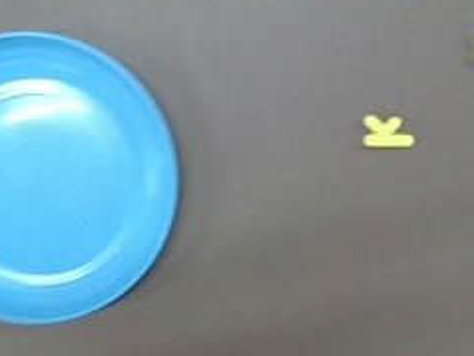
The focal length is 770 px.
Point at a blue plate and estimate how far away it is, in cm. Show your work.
Position in the image: (28, 160)
Endpoints: (29, 32), (29, 323)
Span in the image = 323 - 32 = 291 px
Real span: about 19.9 cm
Depth = focal length * real span / span in the image = 770 * 19.9 / 291 = 52.7 cm
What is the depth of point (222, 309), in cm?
55.9
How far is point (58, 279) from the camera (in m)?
0.544
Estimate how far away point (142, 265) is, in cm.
53.1
